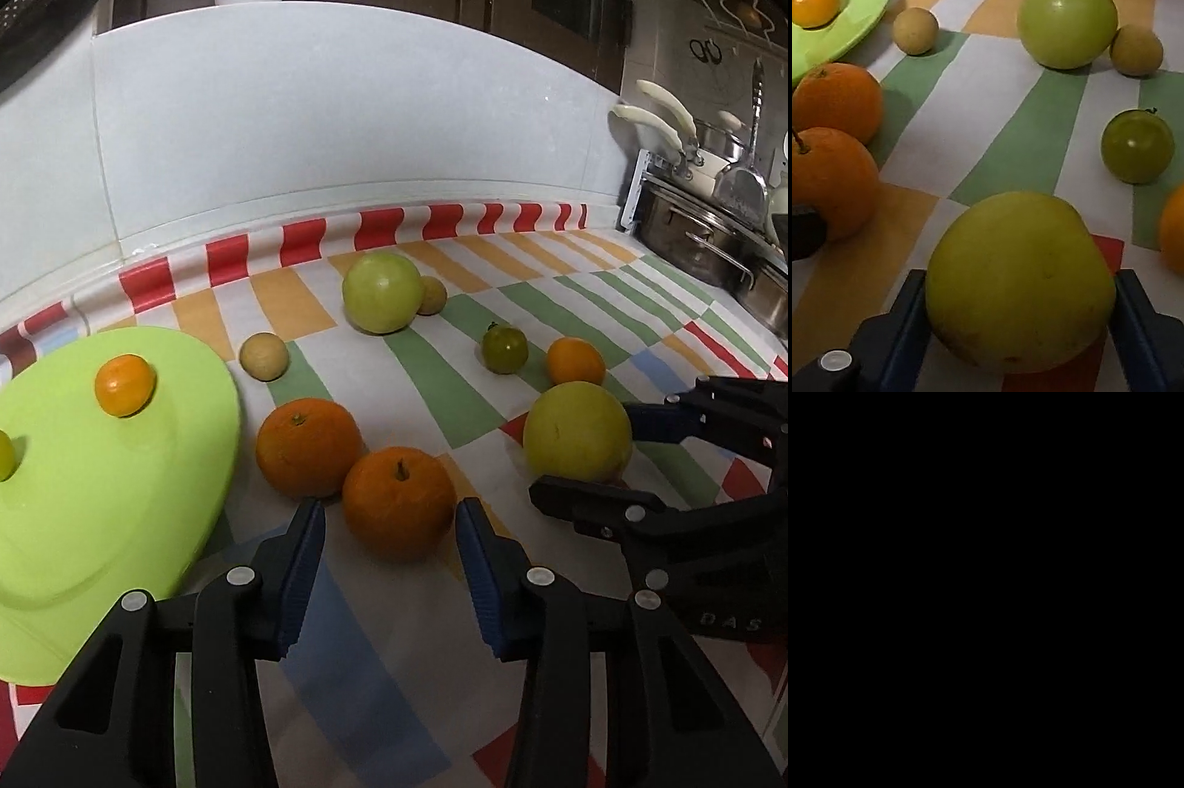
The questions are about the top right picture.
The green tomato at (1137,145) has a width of 0.028 meters.
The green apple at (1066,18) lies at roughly 0.185 meters from the camera.
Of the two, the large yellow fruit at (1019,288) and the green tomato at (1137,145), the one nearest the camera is the large yellow fruit.
